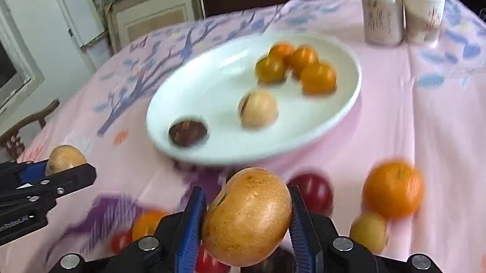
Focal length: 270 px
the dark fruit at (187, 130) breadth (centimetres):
3.8
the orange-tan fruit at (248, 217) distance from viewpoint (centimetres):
9.4
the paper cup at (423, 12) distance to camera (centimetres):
28.8
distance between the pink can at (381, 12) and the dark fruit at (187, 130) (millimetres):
307
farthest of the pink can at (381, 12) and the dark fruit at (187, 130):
pink can
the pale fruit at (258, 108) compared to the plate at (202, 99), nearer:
pale fruit
